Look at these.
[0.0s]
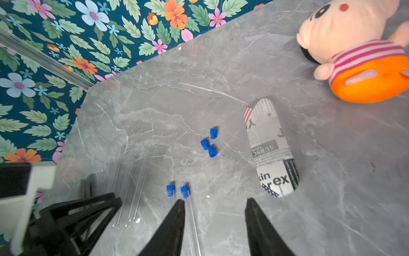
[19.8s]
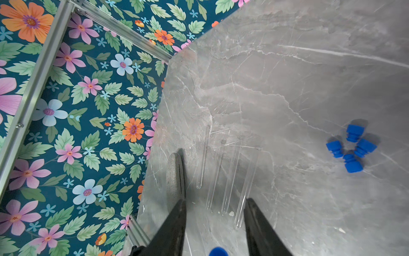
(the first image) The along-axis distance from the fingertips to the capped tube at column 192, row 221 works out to 4.0 inches.
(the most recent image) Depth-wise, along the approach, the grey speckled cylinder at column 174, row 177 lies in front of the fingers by 9.5 inches.
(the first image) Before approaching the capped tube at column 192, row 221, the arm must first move 1.4 inches left and 7.2 inches down.
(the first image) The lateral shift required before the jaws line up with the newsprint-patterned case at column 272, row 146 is 3.7 inches right.
